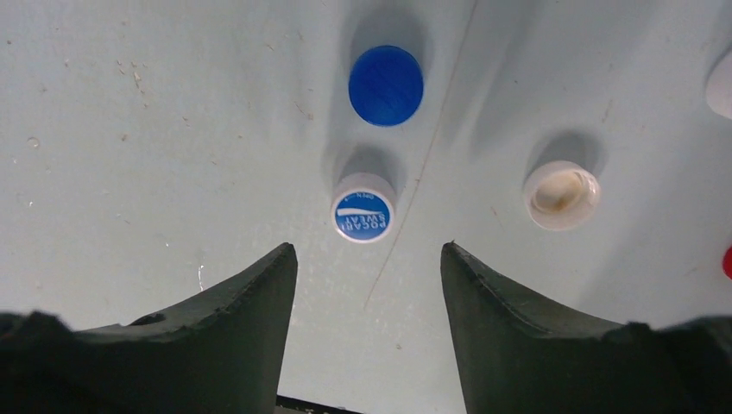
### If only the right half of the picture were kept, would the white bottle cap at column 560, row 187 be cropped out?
no

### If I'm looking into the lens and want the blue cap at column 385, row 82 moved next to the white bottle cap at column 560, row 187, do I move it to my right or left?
left

